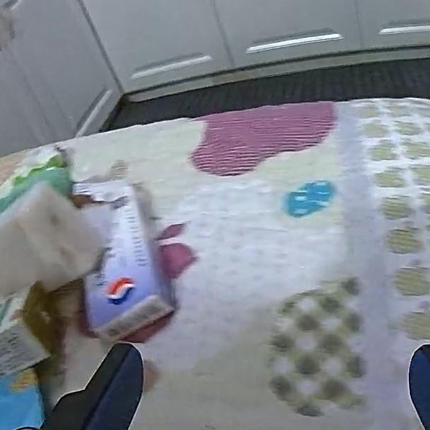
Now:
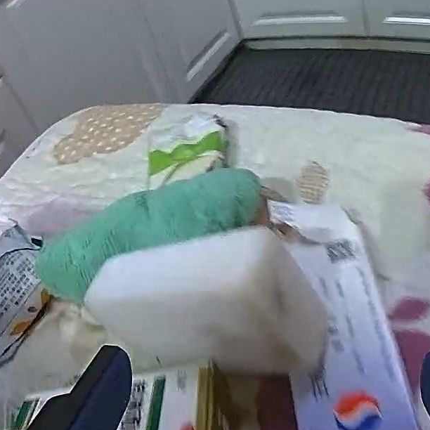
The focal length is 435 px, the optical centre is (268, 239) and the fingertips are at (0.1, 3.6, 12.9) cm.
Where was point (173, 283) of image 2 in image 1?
[1, 225]
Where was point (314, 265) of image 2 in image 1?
[100, 215]
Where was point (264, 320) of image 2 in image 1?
[48, 236]
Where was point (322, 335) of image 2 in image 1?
[99, 249]
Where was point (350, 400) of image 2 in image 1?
[116, 283]
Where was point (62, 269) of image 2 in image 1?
out of view
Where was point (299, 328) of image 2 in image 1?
[72, 237]
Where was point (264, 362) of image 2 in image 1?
[64, 271]
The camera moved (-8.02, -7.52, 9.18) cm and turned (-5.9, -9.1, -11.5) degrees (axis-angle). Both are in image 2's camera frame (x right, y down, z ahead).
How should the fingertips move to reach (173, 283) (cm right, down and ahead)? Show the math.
Match in image 1: (1, 225)
Lens distortion: too large to triangulate
Estimated depth: about 14.7 cm
Right of the camera = (x - centre x) * depth / focal length = (173 - 268) * 14.7 / 435 = -3.2 cm
Down from the camera = (y - centre y) * depth / focal length = (283 - 239) * 14.7 / 435 = 1.5 cm
From the fingertips = (right, down, depth) - fingertips = (-3.2, 1.5, 14.7) - (0.1, 3.6, 12.9) = (-3.3, -2.1, 1.8) cm
Between the fingers? no
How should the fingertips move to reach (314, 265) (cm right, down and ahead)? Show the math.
Match in image 1: (100, 215)
Lens distortion: too large to triangulate
Estimated depth: about 20.0 cm
Right of the camera = (x - centre x) * depth / focal length = (314 - 268) * 20.0 / 435 = 2.1 cm
Down from the camera = (y - centre y) * depth / focal length = (265 - 239) * 20.0 / 435 = 1.2 cm
From the fingertips = (right, down, depth) - fingertips = (2.1, 1.2, 20.0) - (0.1, 3.6, 12.9) = (2.0, -2.4, 7.1) cm
Between the fingers? no
